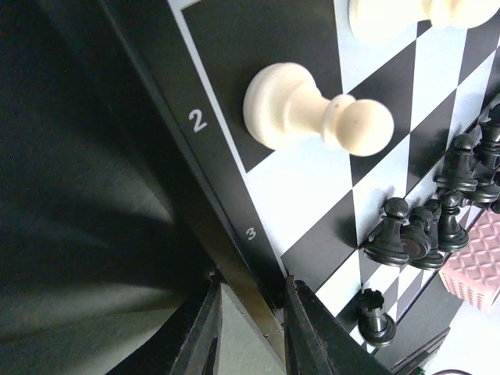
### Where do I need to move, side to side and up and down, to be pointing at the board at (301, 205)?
0.01 m to the right / 0.03 m up

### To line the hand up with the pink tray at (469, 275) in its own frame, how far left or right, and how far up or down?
0.21 m to the right / 0.13 m down

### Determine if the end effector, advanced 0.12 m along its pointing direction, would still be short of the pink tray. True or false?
true

